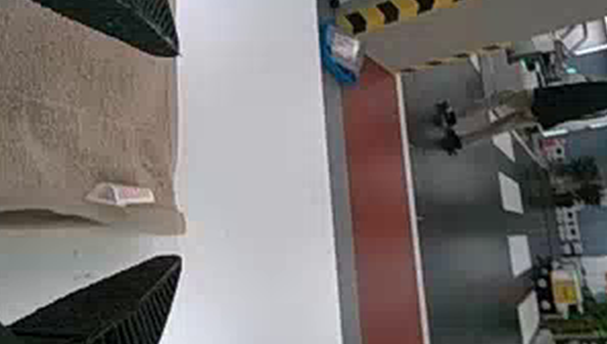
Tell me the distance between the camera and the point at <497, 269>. Approx. 5.07 m
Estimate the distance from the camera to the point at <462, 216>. Approx. 4.17 m
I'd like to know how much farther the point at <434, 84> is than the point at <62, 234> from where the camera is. Approx. 3.81 m
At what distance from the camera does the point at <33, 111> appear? Approx. 0.24 m
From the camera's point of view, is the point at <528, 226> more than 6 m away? Yes
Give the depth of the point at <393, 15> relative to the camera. Approx. 2.24 m
